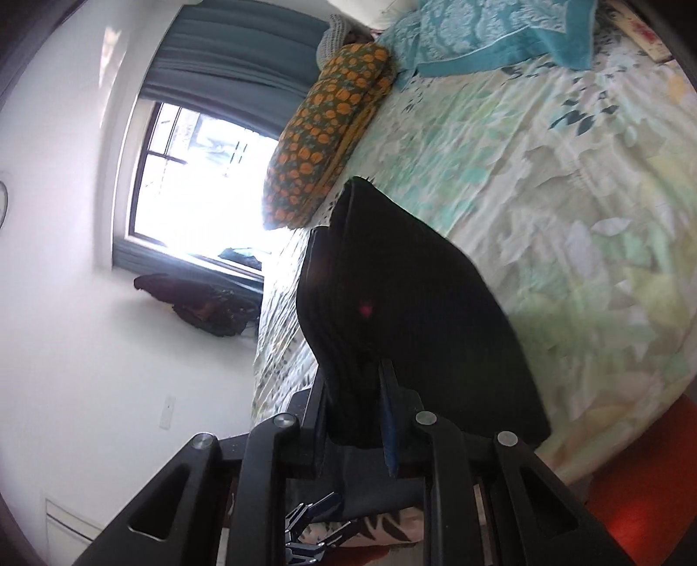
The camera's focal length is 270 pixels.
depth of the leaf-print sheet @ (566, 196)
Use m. 0.18
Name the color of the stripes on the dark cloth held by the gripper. No stripes; it's plain black.
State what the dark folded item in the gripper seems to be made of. Fabric.
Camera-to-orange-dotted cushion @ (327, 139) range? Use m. 0.92
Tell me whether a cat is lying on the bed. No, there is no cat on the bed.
